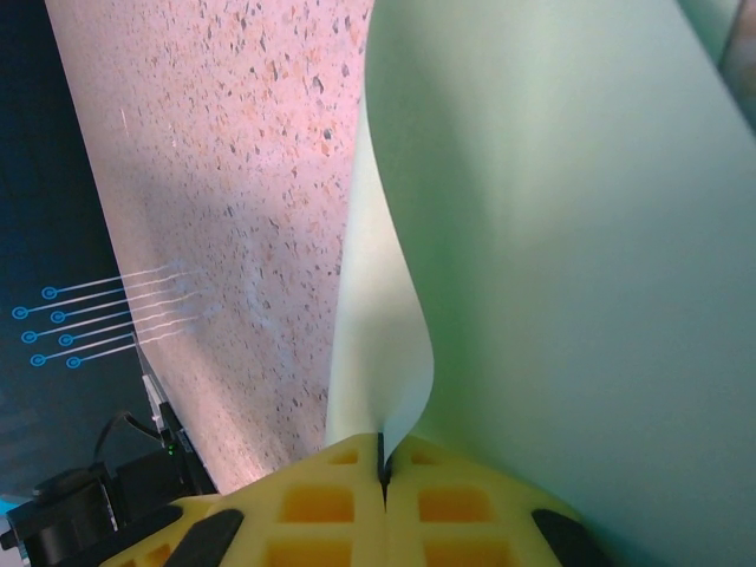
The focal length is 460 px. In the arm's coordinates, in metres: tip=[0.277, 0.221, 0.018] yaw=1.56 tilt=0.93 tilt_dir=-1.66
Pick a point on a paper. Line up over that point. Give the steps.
Paper: pixel (565, 147)
Spot straight below the gripper: (430, 436)
Error right in the image ~ 0.023 m
Error up in the image ~ 0.061 m
Image right, in the arm's axes = (cos(yaw), sin(yaw)) = (cos(1.56), sin(1.56)) = (0.011, 1.000)
Image up, in the arm's axes = (-sin(yaw), cos(yaw)) = (-1.000, 0.011)
Move = error right * image right + error up * image up = 0.023 * (0.011, 1.000) + 0.061 * (-1.000, 0.011) = (-0.061, 0.024) m
Goal = tip + move = (0.277, 0.221) + (-0.061, 0.024) = (0.216, 0.245) m
Length of the move = sqrt((-0.061)**2 + 0.024**2) = 0.066 m
Lined up before moving (within 0.02 m)? 0.066 >= 0.02, so no
